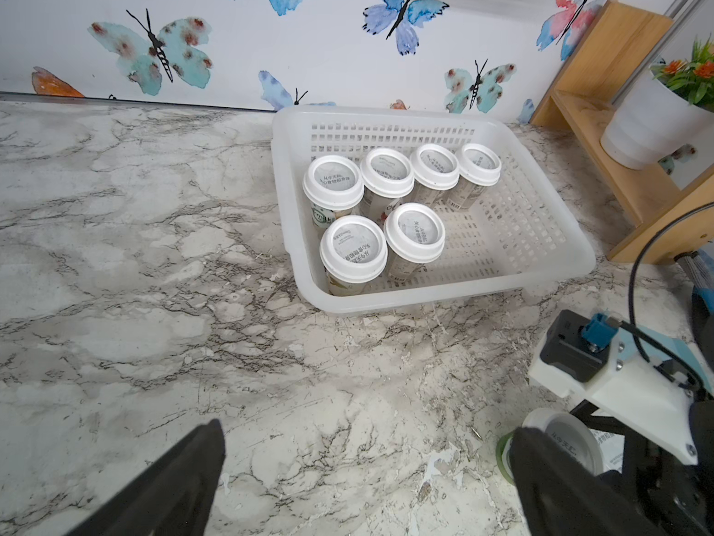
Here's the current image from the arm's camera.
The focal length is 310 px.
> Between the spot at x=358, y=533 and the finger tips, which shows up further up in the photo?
The finger tips
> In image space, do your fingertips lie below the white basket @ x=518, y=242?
Yes
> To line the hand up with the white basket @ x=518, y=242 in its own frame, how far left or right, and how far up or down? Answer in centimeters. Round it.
21 centimetres right / 7 centimetres down
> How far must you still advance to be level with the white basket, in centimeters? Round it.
Approximately 32 centimetres
